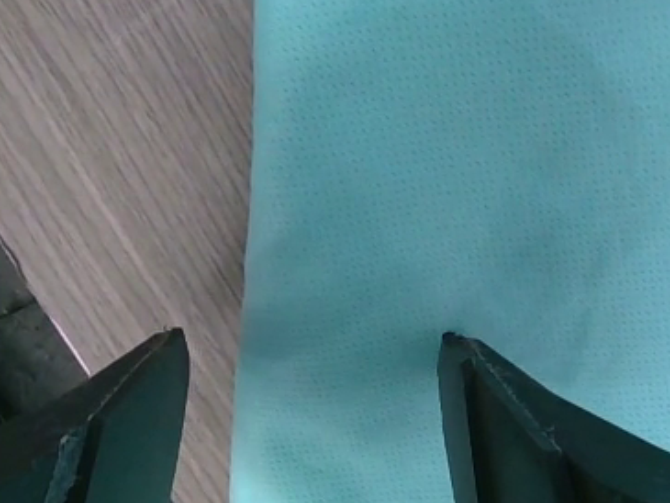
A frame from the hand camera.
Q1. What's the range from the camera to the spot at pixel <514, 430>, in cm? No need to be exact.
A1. 10 centimeters

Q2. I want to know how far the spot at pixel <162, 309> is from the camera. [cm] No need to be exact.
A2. 17 centimeters

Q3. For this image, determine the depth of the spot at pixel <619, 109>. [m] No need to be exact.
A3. 0.14 meters

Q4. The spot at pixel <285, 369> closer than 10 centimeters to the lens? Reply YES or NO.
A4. NO

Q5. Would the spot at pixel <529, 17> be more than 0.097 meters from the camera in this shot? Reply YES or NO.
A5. YES

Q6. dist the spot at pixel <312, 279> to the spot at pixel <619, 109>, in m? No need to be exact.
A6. 0.07 meters

